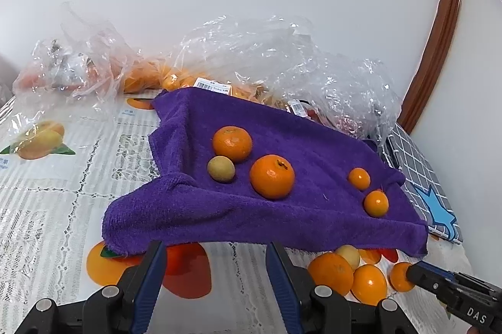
For a two-finger grasp, how wide is the small yellow-green fruit @ (221,168)?
=> 2.7 cm
Camera distance of the big orange @ (232,142)?
A: 23.6 cm
B: 12.3 cm
=> A
Which sits in front relative to the camera, the purple towel or the small yellow-green fruit @ (221,168)?
A: the small yellow-green fruit
B: the purple towel
=> B
Quick one: depth of the large round orange mandarin @ (272,175)?
A: 34.6 cm
B: 20.6 cm
C: 12.3 cm
=> B
